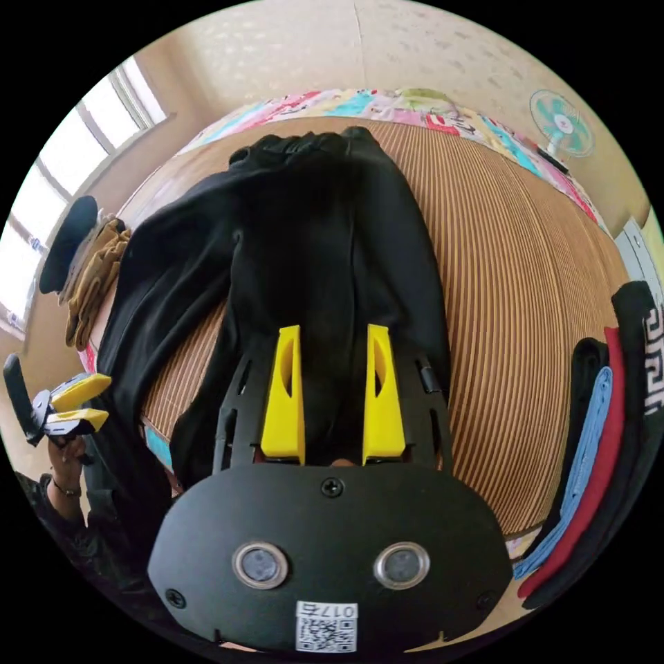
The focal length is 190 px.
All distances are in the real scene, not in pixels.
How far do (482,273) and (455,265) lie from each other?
1.47 inches

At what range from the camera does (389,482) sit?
0.144 ft

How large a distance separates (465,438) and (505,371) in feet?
0.259

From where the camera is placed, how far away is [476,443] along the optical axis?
5.12 inches

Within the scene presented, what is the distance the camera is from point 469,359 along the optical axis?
153mm

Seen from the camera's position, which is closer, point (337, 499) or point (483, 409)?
point (337, 499)

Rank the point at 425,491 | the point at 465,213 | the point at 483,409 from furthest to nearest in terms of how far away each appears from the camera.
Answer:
the point at 465,213 → the point at 483,409 → the point at 425,491

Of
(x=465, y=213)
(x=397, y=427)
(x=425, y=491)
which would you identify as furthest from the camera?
(x=465, y=213)

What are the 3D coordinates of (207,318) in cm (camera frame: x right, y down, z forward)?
(-14.9, -2.3, 20.3)

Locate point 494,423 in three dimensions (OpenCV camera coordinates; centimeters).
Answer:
(15.2, 8.0, 13.3)

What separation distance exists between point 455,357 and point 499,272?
0.139m

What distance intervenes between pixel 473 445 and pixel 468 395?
4.6 centimetres

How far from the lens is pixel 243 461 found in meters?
0.055

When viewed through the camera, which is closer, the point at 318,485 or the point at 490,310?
the point at 318,485

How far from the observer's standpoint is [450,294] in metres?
0.174

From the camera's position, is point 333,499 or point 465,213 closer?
point 333,499

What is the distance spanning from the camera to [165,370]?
0.191m

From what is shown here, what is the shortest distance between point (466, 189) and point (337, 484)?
0.422 meters

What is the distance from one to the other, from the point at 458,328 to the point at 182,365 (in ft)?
1.002

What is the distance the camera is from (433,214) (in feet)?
0.685

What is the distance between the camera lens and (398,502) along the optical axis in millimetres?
39

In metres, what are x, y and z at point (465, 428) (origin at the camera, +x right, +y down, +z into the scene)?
(0.117, 0.079, 0.136)

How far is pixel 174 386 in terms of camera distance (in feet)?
0.603
